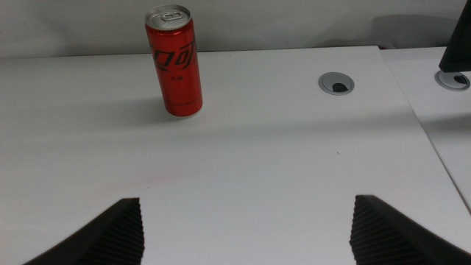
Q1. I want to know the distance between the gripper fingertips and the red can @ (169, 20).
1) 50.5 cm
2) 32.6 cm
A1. 2

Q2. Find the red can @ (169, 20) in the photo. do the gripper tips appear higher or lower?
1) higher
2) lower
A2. 2

